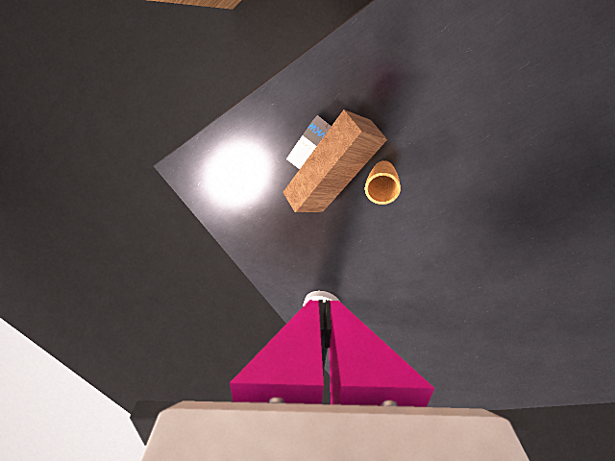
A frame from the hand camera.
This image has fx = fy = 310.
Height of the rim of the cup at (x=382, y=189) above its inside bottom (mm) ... 65
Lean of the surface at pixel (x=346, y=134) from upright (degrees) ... 51
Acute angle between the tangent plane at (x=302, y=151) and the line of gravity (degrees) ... 90
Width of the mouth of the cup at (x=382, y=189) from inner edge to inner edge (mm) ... 44
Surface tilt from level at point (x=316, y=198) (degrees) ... 51
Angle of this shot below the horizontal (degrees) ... 54
